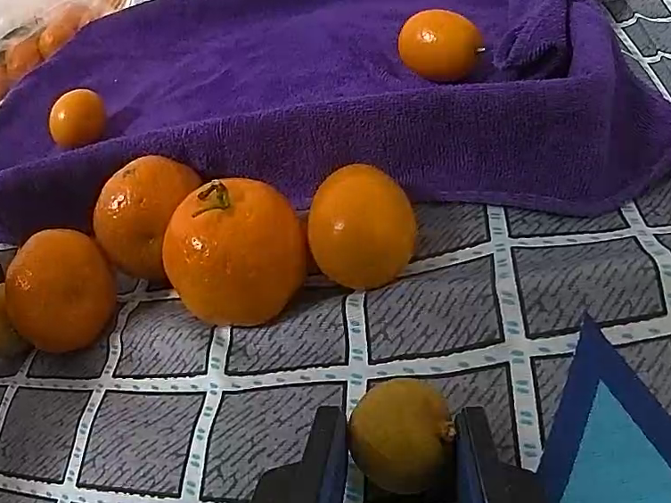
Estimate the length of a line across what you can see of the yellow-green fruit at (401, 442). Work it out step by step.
Physical size ≈ 2.5 cm
Opposite edges: (401, 379), (401, 494)
Apparent size = 494 - 379 = 115 px
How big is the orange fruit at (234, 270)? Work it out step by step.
Physical size ≈ 4.1 cm
Opposite edges: (234, 178), (234, 325)
Apparent size = 325 - 178 = 147 px
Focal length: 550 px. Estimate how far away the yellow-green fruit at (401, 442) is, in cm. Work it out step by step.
Depth = focal length · physical size / apparent size = 550 · 2.5 / 115 = 12.0 cm
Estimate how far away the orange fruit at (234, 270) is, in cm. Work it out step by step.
Depth = focal length · physical size / apparent size = 550 · 4.1 / 147 = 15.3 cm
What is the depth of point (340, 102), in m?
0.165
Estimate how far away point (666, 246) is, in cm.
14.1
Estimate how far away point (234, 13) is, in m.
0.322
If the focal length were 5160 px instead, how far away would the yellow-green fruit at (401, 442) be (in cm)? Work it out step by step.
Depth = focal length · physical size / apparent size = 5160 · 2.5 / 115 = 112.2 cm
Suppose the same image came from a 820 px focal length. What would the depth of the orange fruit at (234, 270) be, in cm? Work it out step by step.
Depth = focal length · physical size / apparent size = 820 · 4.1 / 147 = 22.9 cm
